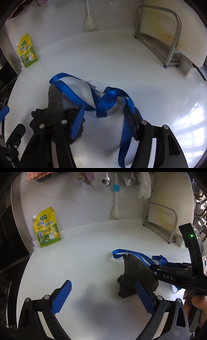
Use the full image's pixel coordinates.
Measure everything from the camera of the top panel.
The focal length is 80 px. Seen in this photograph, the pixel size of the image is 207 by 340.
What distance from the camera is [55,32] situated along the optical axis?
0.757 feet

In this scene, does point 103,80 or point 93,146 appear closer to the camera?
point 93,146

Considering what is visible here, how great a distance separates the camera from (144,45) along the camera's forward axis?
0.816 feet

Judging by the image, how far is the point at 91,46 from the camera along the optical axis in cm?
26.3

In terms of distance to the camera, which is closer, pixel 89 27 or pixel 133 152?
pixel 133 152

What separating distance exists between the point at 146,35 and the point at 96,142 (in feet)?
1.234

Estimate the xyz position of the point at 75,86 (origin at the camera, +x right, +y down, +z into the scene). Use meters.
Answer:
(-0.060, -0.004, 0.162)

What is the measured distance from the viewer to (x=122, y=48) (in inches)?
9.23

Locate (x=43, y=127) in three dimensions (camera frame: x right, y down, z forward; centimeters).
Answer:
(-6.2, 4.1, 5.6)

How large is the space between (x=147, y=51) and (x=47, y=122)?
32.2cm

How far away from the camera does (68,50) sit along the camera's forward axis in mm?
270

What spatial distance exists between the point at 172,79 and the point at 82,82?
223 mm

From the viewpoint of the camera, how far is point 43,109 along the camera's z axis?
115 millimetres

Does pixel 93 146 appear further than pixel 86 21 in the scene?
No

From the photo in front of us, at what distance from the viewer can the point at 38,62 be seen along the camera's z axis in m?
0.267

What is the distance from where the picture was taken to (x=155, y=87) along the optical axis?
0.142m

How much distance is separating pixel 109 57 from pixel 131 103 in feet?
0.479
